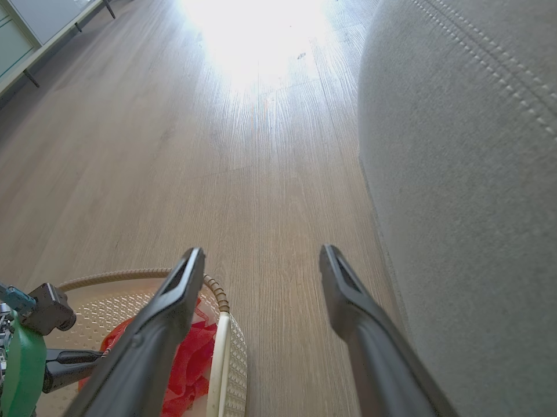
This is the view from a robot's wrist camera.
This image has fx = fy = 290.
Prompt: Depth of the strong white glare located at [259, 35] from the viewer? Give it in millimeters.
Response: Its depth is about 1090 mm.

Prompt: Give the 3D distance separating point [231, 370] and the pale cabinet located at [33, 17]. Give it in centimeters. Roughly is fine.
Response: I get 181 cm.

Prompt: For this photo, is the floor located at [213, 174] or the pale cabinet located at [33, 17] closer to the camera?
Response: Looks like the floor.

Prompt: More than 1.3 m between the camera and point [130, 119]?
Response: No.

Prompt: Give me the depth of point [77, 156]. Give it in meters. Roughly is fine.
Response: That's 0.89 m.

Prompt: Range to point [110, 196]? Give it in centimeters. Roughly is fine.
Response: Its depth is about 71 cm.

